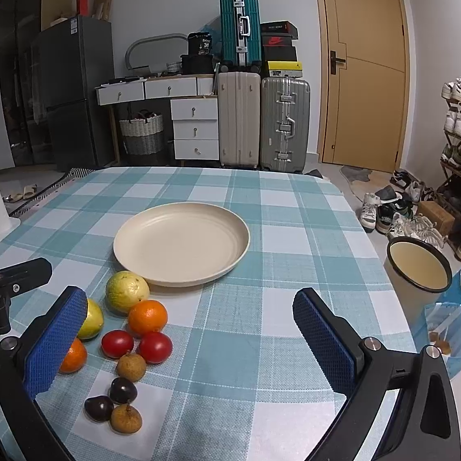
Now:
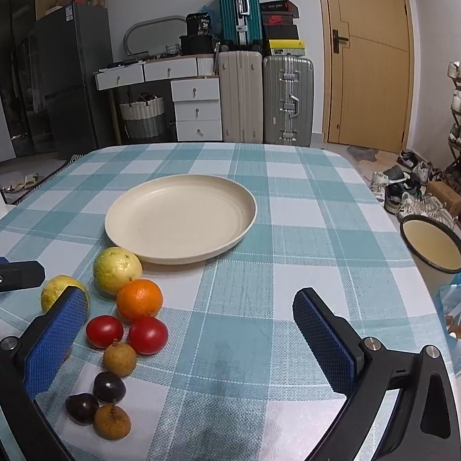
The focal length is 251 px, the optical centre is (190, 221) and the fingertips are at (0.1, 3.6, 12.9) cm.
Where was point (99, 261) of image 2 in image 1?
[112, 284]
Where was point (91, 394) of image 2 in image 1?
[107, 396]
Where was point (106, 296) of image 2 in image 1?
[118, 314]
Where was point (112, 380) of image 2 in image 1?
[125, 384]
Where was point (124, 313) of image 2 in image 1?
[134, 328]
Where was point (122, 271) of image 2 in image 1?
[133, 292]
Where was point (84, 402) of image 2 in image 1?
[101, 403]
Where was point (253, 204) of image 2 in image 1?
[247, 233]
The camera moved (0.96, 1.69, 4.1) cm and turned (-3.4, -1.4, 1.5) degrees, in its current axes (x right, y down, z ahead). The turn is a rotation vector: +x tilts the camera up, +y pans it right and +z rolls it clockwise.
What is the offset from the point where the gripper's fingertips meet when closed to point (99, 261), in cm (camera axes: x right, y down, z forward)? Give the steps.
Same point in image 1: (112, 284)
Lens distortion: small
With the camera's turn undone = (112, 284) rotated by (3.4, 1.4, -1.5) degrees = (121, 270)
Disparity in x = 121 − 99 = 22 px
Pixels from centre = 121 − 190 = -69 px
Depth = (focal length × move right − pixels from centre × move ahead) ÷ disparity = (251 × 0.96 − (-69) × 4.1) ÷ 22 = (240.96 − (-282.9)) ÷ 22 = 523.86 ÷ 22 = 23.8 cm
Right of the camera ≈ -9.1 cm
Down from the camera ≈ 4.0 cm
Offset = (right, down, depth) − fingertips = (-9.1, 4.0, 23.8) − (0.1, 3.6, 12.9) = (-9.2, 0.4, 10.9) cm
Between the fingers? no
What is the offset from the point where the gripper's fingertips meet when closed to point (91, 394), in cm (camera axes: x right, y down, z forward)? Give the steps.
Same point in image 1: (107, 396)
Lens distortion: too large to triangulate
Depth ≈ 15.1 cm
Right of the camera ≈ -7.7 cm
Down from the camera ≈ 13.5 cm
Offset = (right, down, depth) − fingertips = (-7.7, 13.5, 15.1) − (0.1, 3.6, 12.9) = (-7.8, 9.9, 2.2) cm
Between the fingers? no
